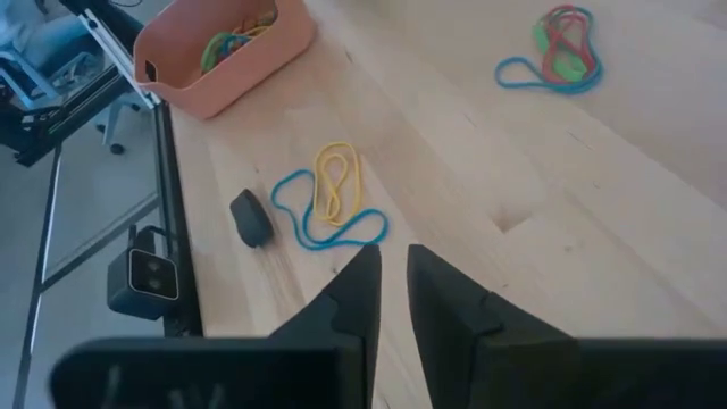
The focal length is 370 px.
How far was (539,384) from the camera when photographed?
4.4 cm

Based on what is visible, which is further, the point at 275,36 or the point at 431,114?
the point at 275,36

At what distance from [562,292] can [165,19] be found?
515 mm

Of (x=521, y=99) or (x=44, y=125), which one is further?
(x=44, y=125)

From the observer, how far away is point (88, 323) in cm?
169.9

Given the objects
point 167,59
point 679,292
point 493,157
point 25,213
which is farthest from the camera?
point 25,213

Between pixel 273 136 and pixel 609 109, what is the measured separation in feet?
0.944

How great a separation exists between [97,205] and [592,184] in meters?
2.591

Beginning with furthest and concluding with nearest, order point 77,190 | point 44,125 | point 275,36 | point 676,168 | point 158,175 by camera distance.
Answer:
point 77,190, point 44,125, point 158,175, point 275,36, point 676,168

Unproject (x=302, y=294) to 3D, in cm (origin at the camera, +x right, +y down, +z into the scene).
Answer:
(-4.4, 6.8, 27.5)

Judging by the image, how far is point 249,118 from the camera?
1.344 ft

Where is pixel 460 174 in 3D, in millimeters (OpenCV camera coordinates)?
(71, -21, 265)

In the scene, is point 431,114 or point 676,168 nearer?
point 676,168

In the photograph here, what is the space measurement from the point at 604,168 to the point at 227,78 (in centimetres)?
36.4

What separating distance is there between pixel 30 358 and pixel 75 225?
747 millimetres

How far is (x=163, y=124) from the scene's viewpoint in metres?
0.483

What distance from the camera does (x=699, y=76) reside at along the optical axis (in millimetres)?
225

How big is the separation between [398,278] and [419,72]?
0.189 meters

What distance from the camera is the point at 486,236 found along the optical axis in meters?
0.236

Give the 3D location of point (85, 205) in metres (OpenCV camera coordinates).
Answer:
(-1.684, 0.013, 2.231)

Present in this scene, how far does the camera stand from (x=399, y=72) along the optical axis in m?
0.341

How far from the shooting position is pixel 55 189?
8.231 feet

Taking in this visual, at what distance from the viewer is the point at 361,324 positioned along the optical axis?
6.1 cm
